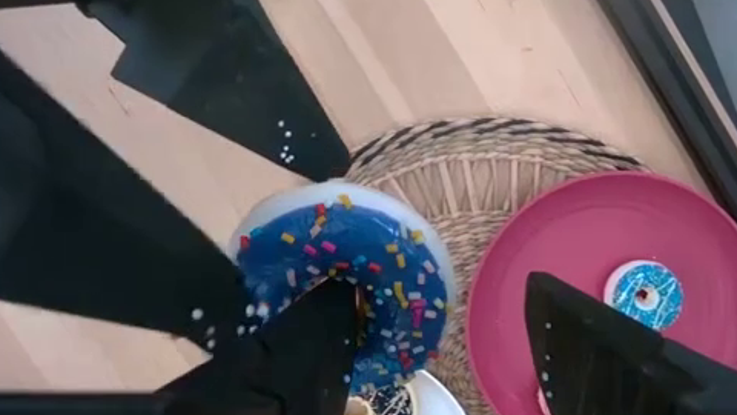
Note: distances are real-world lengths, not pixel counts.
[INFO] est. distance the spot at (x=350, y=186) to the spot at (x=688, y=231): 0.309 metres
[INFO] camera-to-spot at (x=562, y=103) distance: 0.338 metres
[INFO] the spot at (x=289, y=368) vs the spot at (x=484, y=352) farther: the spot at (x=484, y=352)
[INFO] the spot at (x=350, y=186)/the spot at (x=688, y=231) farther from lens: the spot at (x=688, y=231)
